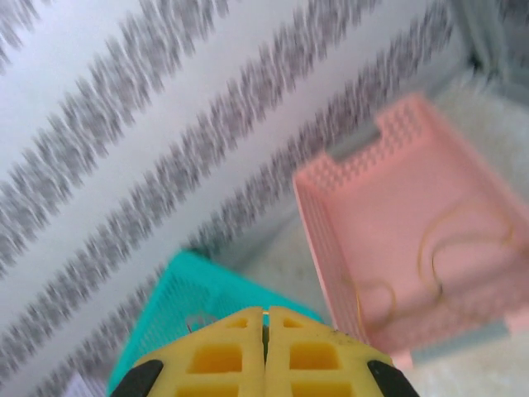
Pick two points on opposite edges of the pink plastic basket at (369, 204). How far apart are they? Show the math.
Physical size ≈ 21.5 cm
Edge pixels: (315, 261), (514, 196)
Size in pixels = √((514 - 315)² + (261 - 196)²) = 209 px
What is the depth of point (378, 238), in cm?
44.9
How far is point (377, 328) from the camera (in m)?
0.39
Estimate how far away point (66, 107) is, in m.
0.39
